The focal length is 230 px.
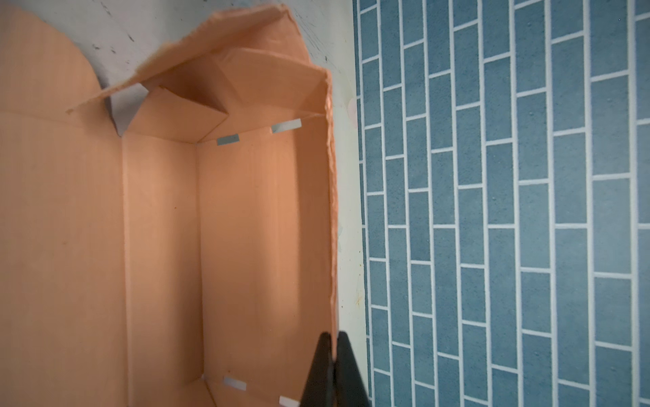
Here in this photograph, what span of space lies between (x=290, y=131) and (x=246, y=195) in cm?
4.7

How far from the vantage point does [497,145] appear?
369 millimetres

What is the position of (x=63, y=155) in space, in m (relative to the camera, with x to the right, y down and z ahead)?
(-0.119, -0.024, 0.102)

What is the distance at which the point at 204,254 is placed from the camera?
15.7cm

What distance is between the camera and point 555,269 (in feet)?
1.121

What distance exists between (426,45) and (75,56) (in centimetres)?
47.4

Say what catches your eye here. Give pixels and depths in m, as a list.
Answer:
- upright back wall (267, 218): 0.133 m

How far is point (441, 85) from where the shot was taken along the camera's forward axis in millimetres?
405

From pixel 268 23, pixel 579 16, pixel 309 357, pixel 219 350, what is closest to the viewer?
pixel 268 23

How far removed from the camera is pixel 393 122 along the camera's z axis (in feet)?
1.463

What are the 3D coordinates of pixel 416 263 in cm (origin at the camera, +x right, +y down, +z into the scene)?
(16.2, 8.9, 43.4)

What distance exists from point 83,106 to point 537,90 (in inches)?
19.82

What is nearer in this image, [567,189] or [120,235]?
[120,235]

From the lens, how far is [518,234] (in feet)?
1.182

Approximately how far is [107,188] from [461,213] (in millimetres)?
440

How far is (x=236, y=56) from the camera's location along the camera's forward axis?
0.271 feet

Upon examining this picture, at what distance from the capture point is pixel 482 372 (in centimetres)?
38.9

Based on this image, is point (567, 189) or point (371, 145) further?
point (371, 145)
